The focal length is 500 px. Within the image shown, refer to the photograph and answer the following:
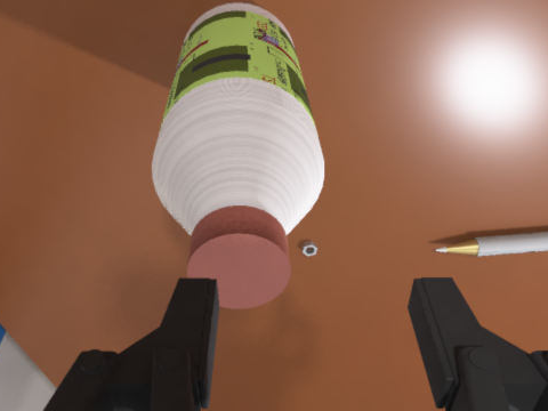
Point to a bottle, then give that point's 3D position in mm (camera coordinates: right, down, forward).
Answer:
[239, 152], at (-11, -17, 159)

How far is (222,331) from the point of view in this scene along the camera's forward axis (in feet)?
1.364

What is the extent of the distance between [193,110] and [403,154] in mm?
190

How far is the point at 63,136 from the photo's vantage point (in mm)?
302

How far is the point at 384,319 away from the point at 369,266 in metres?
0.063

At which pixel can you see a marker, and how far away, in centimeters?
(544,241), 35.9 centimeters

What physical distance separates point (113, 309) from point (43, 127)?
0.528 ft

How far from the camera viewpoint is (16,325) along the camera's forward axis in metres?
0.398

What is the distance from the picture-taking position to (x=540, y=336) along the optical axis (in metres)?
0.442

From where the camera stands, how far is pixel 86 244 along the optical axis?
0.353 meters

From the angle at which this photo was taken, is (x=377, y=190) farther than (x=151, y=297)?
No

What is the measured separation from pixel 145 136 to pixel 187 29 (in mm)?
72

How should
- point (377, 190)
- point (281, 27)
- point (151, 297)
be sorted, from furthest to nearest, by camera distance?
point (151, 297)
point (377, 190)
point (281, 27)

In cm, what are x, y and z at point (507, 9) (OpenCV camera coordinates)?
(12.6, -10.6, 27.3)

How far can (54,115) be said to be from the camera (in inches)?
11.56

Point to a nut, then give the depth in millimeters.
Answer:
(311, 250), 366 millimeters

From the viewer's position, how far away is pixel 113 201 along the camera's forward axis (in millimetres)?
332

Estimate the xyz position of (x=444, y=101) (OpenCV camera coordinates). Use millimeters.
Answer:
(102, -63, 303)

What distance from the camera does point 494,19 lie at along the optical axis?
0.276 m
